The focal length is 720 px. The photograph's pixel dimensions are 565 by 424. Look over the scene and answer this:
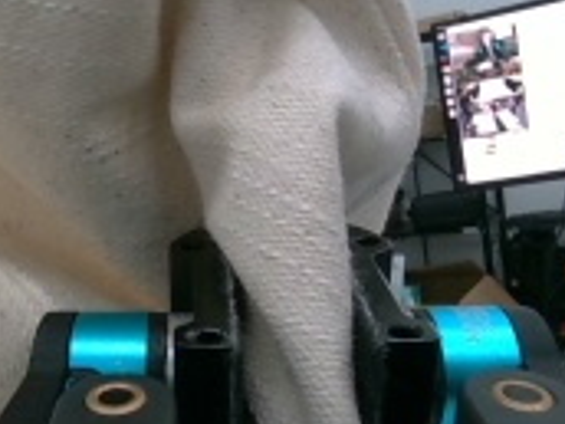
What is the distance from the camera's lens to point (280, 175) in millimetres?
94

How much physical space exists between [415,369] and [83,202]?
0.232ft

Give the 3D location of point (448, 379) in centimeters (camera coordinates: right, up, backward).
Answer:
(1.9, -2.0, -8.6)

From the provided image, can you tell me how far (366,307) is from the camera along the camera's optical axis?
0.300 feet

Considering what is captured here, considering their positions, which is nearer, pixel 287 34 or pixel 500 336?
pixel 500 336

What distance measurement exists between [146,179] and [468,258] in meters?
2.952

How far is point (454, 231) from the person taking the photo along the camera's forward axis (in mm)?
2964

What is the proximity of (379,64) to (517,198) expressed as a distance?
10.102ft

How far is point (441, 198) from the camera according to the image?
3.023 m

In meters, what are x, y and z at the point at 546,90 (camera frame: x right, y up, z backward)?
(0.531, 0.244, -1.540)

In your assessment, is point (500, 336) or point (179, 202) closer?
point (500, 336)

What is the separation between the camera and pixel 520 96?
5.114 ft

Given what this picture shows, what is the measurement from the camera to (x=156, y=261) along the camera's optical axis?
0.139 meters

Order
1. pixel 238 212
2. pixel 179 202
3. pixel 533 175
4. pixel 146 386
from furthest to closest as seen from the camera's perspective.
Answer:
pixel 533 175
pixel 179 202
pixel 238 212
pixel 146 386

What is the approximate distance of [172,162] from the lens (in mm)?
133

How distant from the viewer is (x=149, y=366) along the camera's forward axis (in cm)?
8.3

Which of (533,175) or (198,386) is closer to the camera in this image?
(198,386)

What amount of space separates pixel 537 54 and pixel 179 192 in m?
1.528

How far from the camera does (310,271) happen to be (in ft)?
0.293

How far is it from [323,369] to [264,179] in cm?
2.6

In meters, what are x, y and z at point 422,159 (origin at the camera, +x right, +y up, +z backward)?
(0.603, 0.226, -3.264)

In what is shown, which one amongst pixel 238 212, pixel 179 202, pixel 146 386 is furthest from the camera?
pixel 179 202

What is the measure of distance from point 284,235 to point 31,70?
0.053m
